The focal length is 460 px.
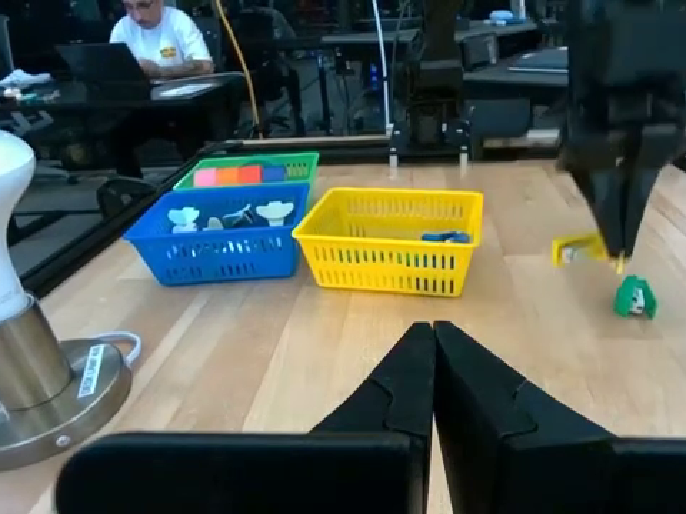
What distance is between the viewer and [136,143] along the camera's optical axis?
2.54 metres

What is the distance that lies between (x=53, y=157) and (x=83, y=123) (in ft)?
6.04

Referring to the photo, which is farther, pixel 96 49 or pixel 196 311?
pixel 96 49

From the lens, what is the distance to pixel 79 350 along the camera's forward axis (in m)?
0.34

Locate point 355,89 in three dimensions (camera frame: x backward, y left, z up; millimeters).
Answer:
(-2960, -84, 1070)

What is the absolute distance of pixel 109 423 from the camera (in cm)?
29.6

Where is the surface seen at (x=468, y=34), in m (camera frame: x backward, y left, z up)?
(-0.626, -0.173, 0.307)

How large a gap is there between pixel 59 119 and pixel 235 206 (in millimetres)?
2348

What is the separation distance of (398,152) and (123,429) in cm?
53.8

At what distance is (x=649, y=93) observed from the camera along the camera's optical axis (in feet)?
0.81

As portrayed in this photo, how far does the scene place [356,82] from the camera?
293.6cm

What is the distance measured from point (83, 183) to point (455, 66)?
3.90m

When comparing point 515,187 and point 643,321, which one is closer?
point 643,321

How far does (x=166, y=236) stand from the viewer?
0.41 meters

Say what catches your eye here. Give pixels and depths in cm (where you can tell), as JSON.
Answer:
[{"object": "person", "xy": [159, 33], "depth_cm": 219.6}, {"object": "slim yellow stapler", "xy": [580, 250]}]

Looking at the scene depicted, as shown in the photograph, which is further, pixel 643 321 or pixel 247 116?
pixel 247 116

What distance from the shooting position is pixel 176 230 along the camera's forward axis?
0.47m

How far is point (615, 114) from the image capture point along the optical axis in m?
0.25
